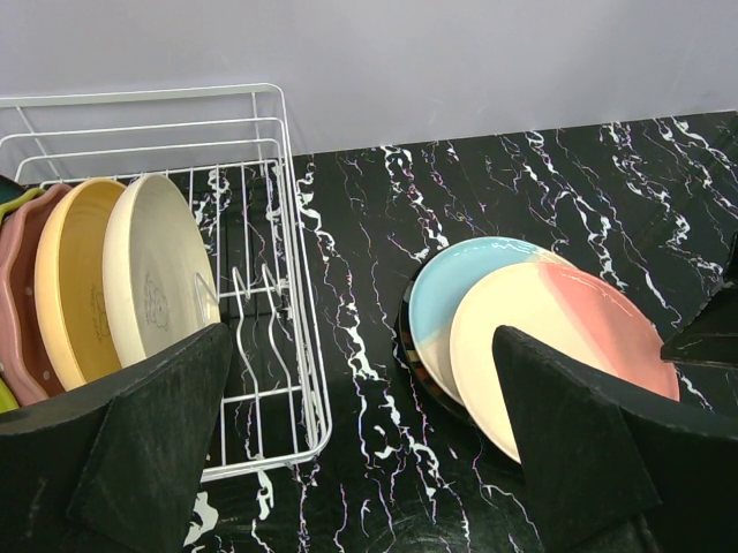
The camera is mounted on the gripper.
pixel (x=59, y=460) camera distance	6 centimetres
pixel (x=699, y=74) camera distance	65 centimetres
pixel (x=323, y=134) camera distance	59 centimetres
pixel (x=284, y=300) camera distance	48 centimetres
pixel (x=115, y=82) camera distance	47 centimetres
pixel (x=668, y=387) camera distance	40 centimetres
